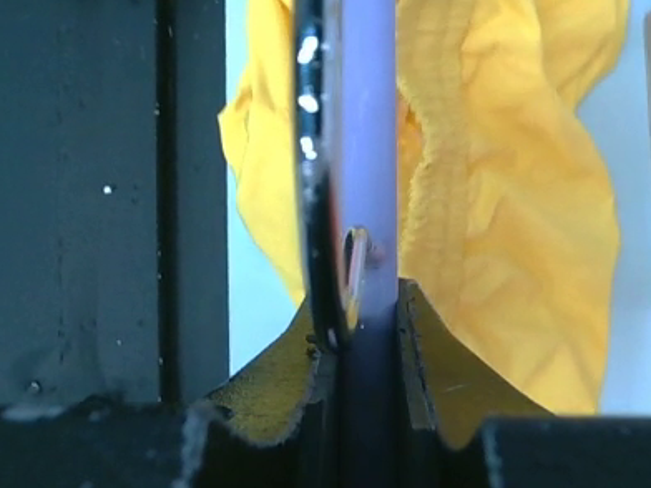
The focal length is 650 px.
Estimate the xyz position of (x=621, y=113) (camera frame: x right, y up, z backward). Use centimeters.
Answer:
(18.8, 8.3, -39.5)

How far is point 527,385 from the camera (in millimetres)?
353

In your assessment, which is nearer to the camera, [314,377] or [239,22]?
[314,377]

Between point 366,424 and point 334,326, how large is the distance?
0.085ft

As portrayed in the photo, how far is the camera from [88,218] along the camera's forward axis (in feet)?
1.357

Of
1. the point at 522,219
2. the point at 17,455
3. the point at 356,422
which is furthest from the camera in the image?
the point at 522,219

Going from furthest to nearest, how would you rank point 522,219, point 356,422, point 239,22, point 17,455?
point 239,22 > point 522,219 > point 356,422 > point 17,455

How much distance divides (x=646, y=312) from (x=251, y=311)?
0.820ft

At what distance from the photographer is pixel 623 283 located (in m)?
0.398

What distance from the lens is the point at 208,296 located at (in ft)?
1.378

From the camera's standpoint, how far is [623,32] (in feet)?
1.253

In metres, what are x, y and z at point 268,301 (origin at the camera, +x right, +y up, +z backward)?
(-0.035, -0.035, -0.412)

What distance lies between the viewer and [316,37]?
0.095 metres

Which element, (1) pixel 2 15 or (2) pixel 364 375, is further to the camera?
(1) pixel 2 15

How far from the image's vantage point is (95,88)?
0.411 meters

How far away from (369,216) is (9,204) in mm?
355

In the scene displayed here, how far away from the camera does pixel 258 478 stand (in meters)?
0.048

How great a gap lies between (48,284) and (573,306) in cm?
31.8

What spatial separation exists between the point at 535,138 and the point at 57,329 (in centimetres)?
30.6

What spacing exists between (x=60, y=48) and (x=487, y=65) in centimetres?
26.6

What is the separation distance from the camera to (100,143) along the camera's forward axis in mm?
412

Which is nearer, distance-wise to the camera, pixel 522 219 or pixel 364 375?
pixel 364 375

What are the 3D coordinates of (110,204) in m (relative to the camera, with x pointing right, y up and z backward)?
(-0.133, 0.025, -0.413)
